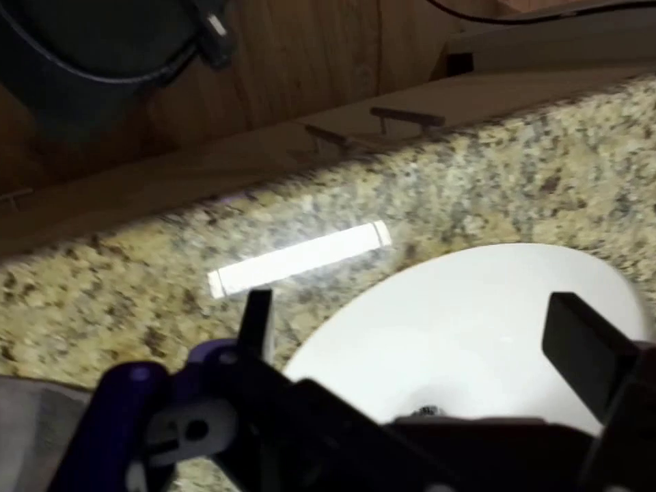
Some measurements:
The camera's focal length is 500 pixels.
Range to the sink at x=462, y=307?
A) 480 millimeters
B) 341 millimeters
A
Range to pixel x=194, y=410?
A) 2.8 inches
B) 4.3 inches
B
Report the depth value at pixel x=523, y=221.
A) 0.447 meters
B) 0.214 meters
A
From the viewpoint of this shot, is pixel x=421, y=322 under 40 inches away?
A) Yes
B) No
A
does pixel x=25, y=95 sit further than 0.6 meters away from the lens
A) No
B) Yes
A
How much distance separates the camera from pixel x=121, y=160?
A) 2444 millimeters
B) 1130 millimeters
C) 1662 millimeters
B
